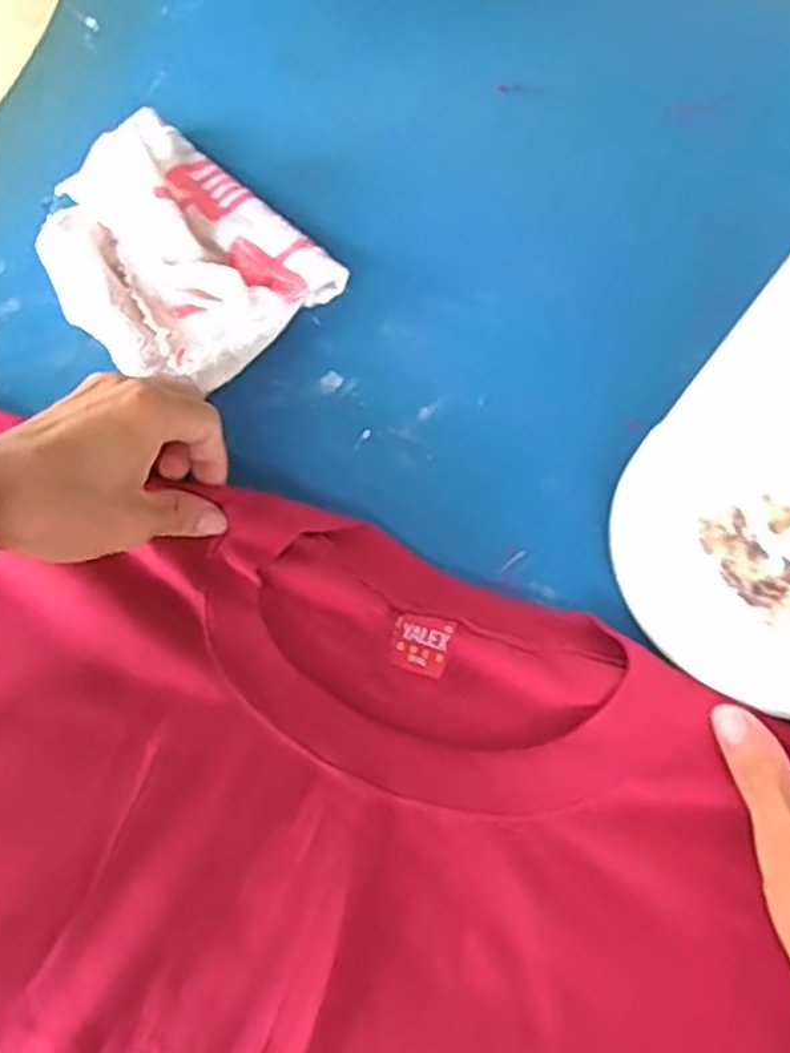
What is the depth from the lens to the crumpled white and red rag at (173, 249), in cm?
43.6
